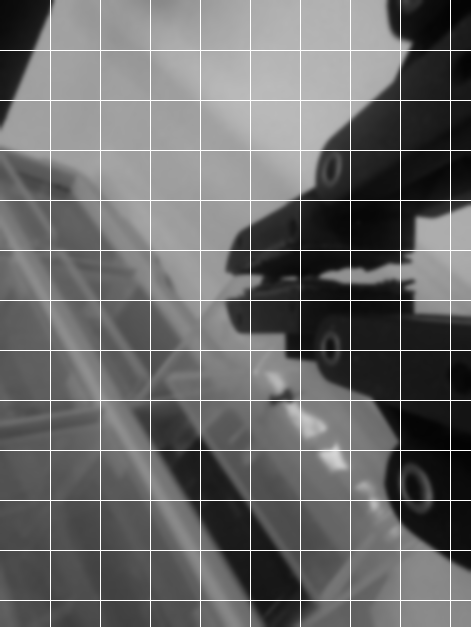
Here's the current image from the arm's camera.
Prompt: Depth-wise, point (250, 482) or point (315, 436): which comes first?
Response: Point (250, 482) is nearer the lens.

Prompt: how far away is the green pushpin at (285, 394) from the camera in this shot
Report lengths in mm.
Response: Looks like 246 mm.

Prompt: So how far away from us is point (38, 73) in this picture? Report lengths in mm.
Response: Roughly 468 mm from the viewpoint.

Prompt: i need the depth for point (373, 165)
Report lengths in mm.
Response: It's 62 mm away.

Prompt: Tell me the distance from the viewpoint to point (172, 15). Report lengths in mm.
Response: I'd estimate 356 mm.

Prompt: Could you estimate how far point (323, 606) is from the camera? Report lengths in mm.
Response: It's roughly 151 mm from the lens.

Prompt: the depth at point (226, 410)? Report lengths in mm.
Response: 215 mm, roughly.

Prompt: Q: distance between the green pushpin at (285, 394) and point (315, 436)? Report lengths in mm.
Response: approx 41 mm

